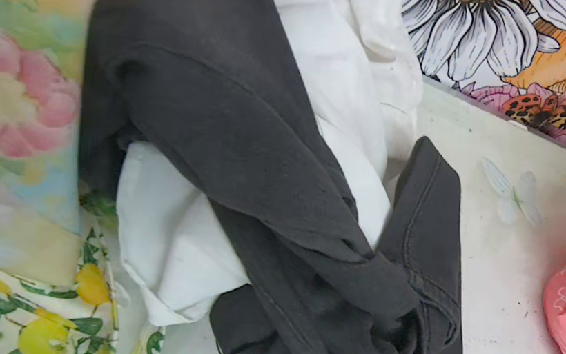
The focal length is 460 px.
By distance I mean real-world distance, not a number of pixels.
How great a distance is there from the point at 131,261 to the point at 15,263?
0.147 ft

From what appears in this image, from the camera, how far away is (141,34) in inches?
8.19

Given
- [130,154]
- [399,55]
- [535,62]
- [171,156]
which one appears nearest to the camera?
[171,156]

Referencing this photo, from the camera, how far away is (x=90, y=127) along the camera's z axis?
24.0cm

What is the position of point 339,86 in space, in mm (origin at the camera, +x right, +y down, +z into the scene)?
(40, -56, 321)

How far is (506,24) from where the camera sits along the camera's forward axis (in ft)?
1.690

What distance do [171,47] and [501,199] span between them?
1.496ft

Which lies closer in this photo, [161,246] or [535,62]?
[161,246]

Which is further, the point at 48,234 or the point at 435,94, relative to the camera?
the point at 435,94

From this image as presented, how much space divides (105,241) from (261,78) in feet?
0.402

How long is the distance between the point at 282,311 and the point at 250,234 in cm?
4.1

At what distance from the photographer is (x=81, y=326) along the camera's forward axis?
0.966 ft

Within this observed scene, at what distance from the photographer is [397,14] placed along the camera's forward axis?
1.473ft

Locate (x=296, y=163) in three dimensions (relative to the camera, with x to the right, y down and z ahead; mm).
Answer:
(8, -5, 224)

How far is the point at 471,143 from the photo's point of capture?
55.0 centimetres

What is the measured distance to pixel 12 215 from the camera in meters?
0.222

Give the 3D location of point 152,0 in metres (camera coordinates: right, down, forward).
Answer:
(-0.051, -0.068, 0.225)

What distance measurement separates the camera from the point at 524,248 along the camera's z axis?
1.686 ft

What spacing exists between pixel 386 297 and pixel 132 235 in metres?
0.132

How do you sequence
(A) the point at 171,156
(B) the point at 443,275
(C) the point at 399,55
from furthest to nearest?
(C) the point at 399,55 > (B) the point at 443,275 > (A) the point at 171,156

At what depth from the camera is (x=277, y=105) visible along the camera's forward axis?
23.9 cm

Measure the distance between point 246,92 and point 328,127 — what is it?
0.086 metres

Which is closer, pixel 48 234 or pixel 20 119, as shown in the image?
pixel 20 119
